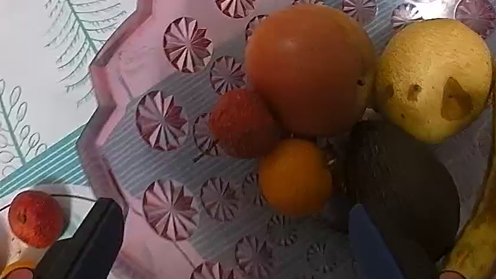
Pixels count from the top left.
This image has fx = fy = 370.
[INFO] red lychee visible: yes
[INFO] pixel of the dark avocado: (406, 181)
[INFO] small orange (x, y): (292, 176)
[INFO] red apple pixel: (309, 68)
